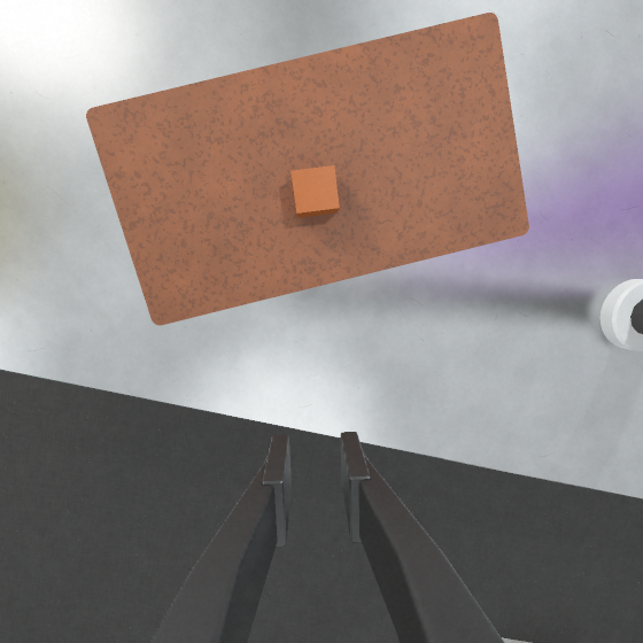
Operator: From this vantage point, how far off is the block at pixel <315, 191>? Reply in plain English.
Robot: The distance from the camera to the block at pixel <315, 191> is 370 millimetres.
Operator: What's the range from the camera to the surface at <247, 241>? Reply in plain English.
Robot: The surface at <247, 241> sits 404 millimetres from the camera.
Operator: Which is the far one, the surface at <122, 455> or the surface at <511, 446>? Reply in plain English.
Robot: Measured from the camera, the farther of the surface at <122, 455> and the surface at <511, 446> is the surface at <122, 455>.
Operator: Is it the surface at <458, 474> or the surface at <554, 478> that's closer to the camera? Reply in plain English.
Robot: When the surface at <458, 474> and the surface at <554, 478> are compared by distance to the camera, the closer is the surface at <554, 478>.
Operator: distance from camera to the surface at <448, 549>? Reply in plain English.
Robot: The scene depth at the surface at <448, 549> is 1179 millimetres.
Operator: How far is the surface at <346, 118> from where the picture was taken? Reply in plain English.
Robot: The photo places the surface at <346, 118> at a depth of 391 millimetres.
Operator: The block at pixel <315, 191> and the surface at <458, 474>: distance? Reply in plain English.
Robot: In the real scene, the block at pixel <315, 191> and the surface at <458, 474> are separated by 1108 millimetres, point to point.
